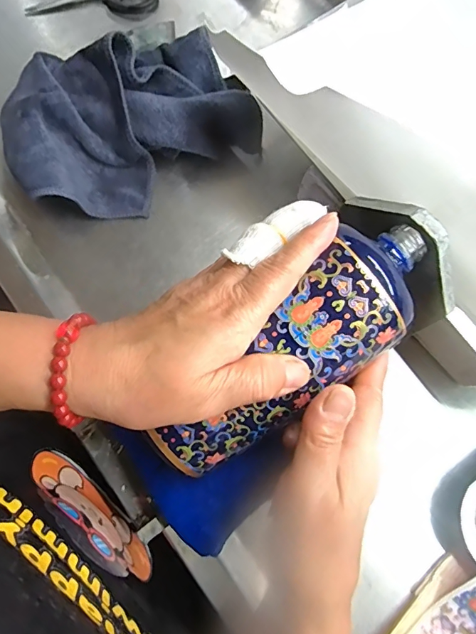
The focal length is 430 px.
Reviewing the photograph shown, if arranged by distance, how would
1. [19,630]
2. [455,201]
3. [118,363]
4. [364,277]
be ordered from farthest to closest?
[455,201]
[364,277]
[118,363]
[19,630]

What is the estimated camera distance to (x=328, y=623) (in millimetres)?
205

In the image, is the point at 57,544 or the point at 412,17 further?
the point at 412,17

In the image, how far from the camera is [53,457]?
324 mm

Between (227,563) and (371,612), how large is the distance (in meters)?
0.111

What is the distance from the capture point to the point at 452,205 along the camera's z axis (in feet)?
0.831

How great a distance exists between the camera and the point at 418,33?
0.374m

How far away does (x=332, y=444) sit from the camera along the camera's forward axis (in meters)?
0.212

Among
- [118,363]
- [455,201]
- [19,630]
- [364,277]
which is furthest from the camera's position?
[455,201]

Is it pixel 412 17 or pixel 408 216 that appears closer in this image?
pixel 408 216

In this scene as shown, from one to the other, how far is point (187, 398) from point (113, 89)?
291 millimetres

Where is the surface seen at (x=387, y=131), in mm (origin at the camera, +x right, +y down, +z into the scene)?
(85, -107, 257)

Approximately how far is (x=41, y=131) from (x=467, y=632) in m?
0.501

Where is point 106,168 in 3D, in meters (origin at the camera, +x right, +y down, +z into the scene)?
(-0.120, -0.135, 0.390)

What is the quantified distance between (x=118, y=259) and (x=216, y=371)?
0.212 m

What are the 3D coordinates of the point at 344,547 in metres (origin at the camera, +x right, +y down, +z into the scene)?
(0.050, 0.110, 0.202)

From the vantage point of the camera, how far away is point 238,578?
11.92 inches

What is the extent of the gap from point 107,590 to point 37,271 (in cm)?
25.5

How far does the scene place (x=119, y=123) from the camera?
36.2 cm

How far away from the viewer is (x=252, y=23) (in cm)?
45.1

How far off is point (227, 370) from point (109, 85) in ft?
0.940

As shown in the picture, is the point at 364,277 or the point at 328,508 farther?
the point at 364,277

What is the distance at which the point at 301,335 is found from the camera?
0.223m
